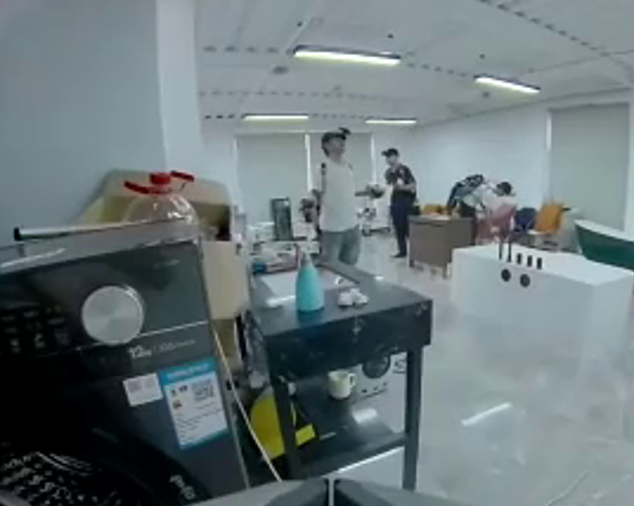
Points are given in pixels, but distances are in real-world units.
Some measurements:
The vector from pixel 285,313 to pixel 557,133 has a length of 5.79 m.
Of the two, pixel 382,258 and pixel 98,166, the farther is pixel 382,258.
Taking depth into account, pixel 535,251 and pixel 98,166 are 3.08 m apart.
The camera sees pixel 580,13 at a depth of 2.56 m.
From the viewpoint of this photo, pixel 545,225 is 4.77 m away.
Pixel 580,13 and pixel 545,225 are 3.03 m apart.
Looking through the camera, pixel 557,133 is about 4.86 m away.
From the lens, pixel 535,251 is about 2.70 m away.
